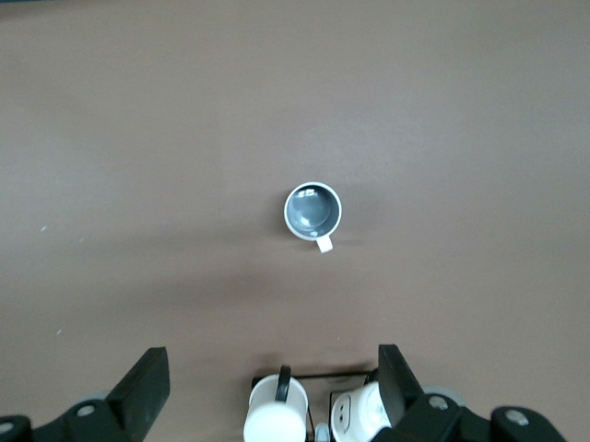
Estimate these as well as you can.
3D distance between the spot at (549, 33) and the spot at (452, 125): 0.210 meters.
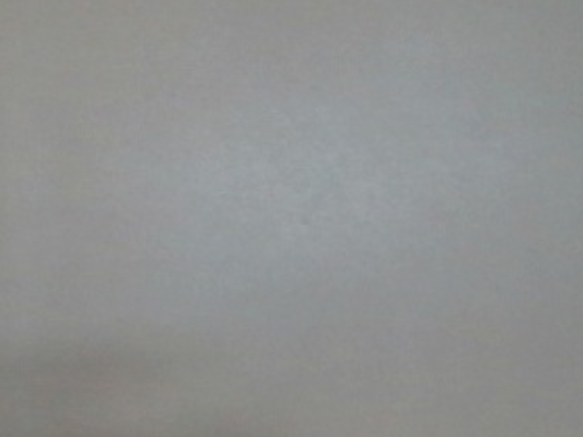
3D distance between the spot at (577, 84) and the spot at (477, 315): 0.187 meters.
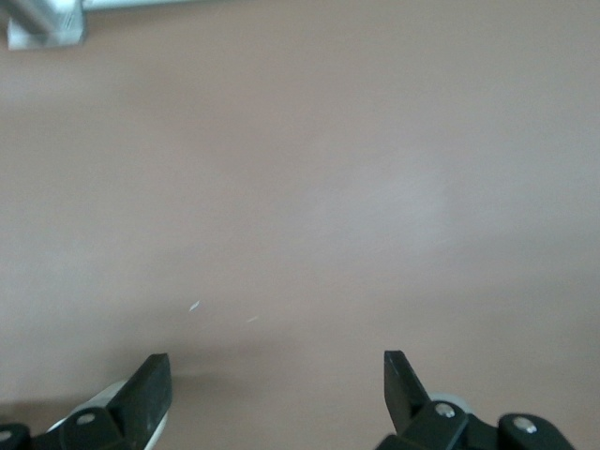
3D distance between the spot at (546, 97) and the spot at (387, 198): 0.244 meters.
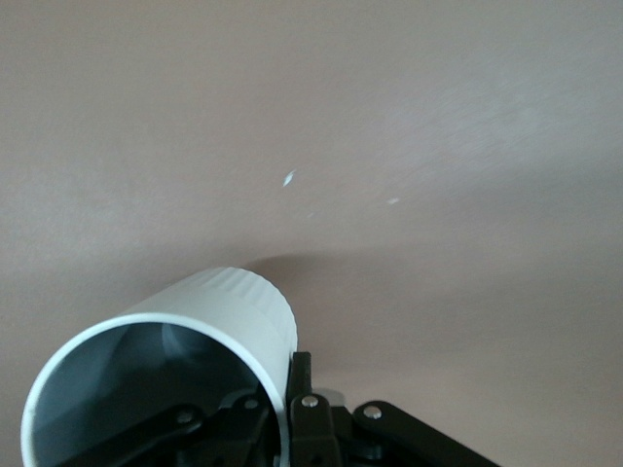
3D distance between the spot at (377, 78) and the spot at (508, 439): 0.239 meters.
